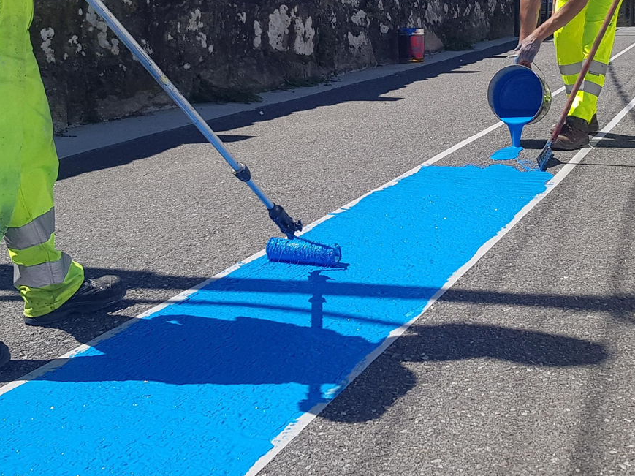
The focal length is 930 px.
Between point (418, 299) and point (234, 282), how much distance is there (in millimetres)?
856

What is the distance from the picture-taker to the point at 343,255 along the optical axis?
14.4 feet

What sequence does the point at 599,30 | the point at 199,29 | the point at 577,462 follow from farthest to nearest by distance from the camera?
the point at 199,29
the point at 599,30
the point at 577,462

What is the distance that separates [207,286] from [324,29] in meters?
10.5

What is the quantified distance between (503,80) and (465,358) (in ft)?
12.5

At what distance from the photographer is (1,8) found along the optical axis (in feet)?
10.4

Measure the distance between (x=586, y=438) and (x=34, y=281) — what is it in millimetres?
2159

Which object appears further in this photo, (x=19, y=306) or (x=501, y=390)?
(x=19, y=306)

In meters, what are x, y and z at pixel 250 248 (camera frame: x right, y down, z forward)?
(-0.32, 0.05, 4.63)

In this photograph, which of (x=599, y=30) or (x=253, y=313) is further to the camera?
(x=599, y=30)

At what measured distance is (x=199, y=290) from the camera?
4.04m

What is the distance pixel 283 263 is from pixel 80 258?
1014mm

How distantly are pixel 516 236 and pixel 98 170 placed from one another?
3.53 meters

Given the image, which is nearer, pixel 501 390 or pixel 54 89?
pixel 501 390

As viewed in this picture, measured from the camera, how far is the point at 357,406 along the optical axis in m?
2.83

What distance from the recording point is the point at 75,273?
379cm

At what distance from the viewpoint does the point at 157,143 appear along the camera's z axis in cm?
797

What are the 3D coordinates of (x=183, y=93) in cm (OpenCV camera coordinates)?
(-155, -169, 1087)

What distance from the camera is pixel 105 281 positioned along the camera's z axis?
419 centimetres

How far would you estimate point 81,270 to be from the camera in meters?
3.77

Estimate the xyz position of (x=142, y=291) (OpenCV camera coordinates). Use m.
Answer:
(-0.74, 0.22, 4.09)

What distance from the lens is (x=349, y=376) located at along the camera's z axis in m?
3.05

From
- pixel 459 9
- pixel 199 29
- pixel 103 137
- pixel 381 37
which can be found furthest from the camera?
pixel 459 9
